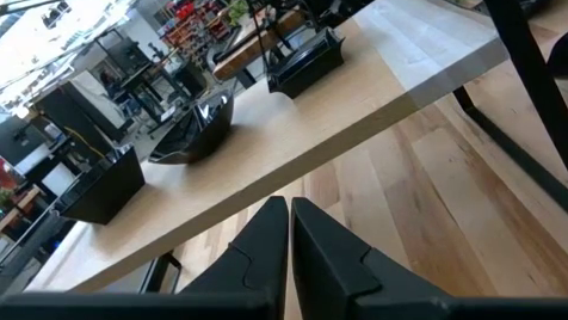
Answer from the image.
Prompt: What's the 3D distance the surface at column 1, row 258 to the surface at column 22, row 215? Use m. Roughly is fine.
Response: 0.3

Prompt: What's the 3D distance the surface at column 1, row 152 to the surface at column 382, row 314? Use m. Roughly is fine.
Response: 3.7

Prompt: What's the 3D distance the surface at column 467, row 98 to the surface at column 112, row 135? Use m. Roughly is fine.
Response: 3.3

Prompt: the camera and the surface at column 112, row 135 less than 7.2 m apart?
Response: Yes.

